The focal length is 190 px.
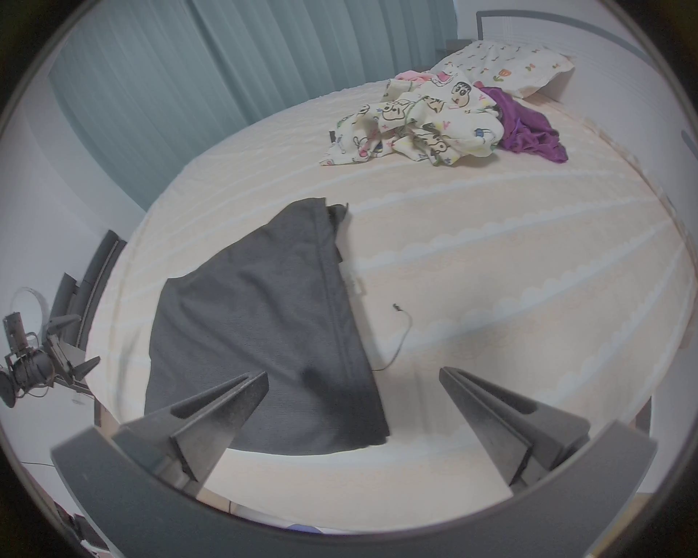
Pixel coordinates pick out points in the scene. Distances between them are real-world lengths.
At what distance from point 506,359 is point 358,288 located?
0.131 m

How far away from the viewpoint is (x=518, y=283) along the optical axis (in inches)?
5.03

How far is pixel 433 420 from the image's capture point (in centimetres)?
10.1

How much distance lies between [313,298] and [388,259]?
76mm

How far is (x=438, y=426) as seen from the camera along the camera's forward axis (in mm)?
98

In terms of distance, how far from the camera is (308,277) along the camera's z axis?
161mm

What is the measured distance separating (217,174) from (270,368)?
0.629 m

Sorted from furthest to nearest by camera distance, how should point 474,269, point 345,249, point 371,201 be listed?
1. point 371,201
2. point 345,249
3. point 474,269

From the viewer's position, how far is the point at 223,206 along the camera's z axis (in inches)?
12.93

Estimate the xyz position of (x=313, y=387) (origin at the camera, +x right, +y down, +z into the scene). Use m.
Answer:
(-0.025, 0.076, 0.121)

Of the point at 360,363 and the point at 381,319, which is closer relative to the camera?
the point at 360,363

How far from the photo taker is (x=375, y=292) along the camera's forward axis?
0.522 ft

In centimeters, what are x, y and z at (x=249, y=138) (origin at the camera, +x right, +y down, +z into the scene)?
(-40.9, -58.3, 61.3)

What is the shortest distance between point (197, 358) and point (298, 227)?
0.572ft

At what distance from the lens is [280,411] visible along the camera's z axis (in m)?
0.121

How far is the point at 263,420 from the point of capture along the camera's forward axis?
12.4 centimetres

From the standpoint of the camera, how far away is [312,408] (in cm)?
11.6

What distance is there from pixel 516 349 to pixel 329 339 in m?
0.141

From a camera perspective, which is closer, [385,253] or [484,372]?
[484,372]

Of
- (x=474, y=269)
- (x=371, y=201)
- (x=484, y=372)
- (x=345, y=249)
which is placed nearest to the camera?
(x=484, y=372)

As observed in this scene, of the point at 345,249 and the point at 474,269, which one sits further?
the point at 345,249

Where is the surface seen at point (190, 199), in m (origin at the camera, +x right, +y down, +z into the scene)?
(-0.485, -0.245, 0.446)

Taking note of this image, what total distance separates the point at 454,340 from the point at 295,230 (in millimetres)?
174
